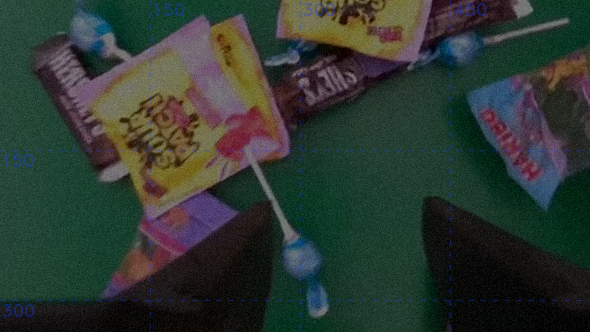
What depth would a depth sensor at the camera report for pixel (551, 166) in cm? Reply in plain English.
The camera is 21.2cm from pixel (551, 166).
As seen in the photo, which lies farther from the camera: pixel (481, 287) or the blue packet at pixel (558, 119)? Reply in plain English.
I'd go with the blue packet at pixel (558, 119).
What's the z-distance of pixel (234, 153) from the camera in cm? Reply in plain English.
Close to 21.5cm.
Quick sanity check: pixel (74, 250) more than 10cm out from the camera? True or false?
True
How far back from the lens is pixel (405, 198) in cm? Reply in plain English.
About 22.7cm.
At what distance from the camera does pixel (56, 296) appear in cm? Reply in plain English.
The camera is 23.3cm from pixel (56, 296).
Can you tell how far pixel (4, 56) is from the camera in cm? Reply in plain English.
Estimated at 23.5cm.
